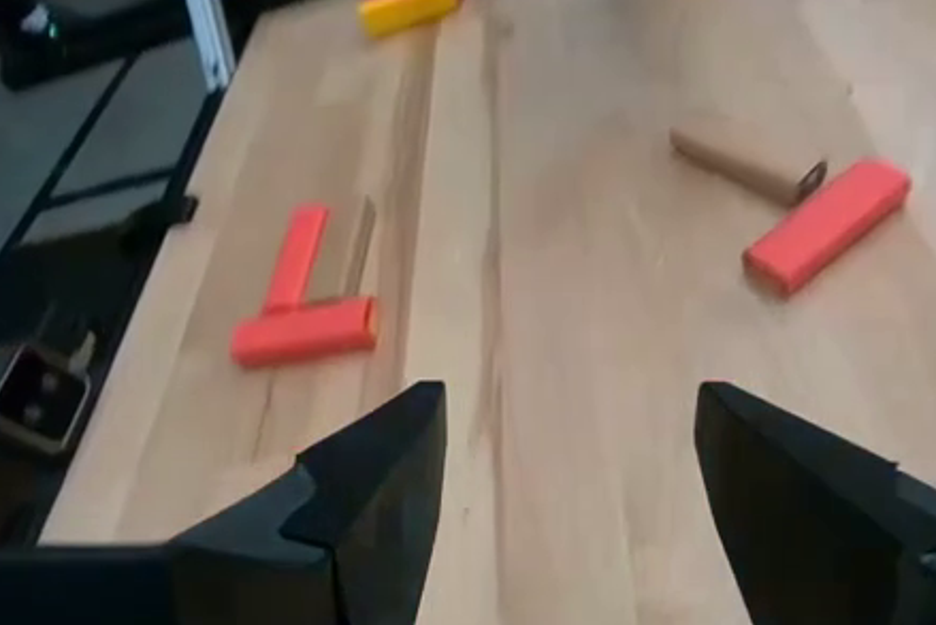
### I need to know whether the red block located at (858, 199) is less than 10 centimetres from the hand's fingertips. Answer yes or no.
no

